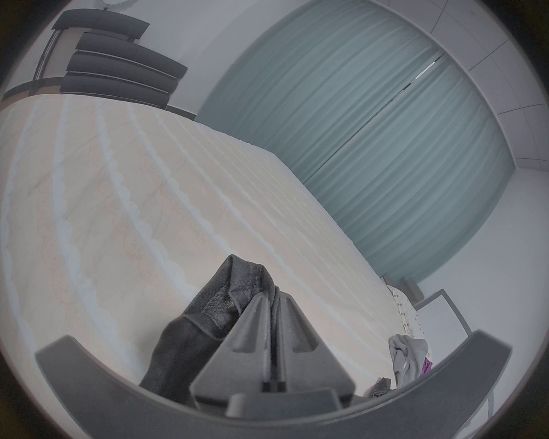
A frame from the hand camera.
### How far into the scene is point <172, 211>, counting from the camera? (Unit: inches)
Approximately 6 inches.

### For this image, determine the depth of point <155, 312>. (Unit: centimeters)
Looks like 9 centimeters.

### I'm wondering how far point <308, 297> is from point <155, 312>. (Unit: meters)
Close to 0.23 meters.

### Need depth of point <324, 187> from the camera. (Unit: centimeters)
I'd estimate 131 centimeters.

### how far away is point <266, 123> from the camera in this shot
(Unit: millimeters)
Maybe 1329 millimeters.

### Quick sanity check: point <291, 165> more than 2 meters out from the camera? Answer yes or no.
No.

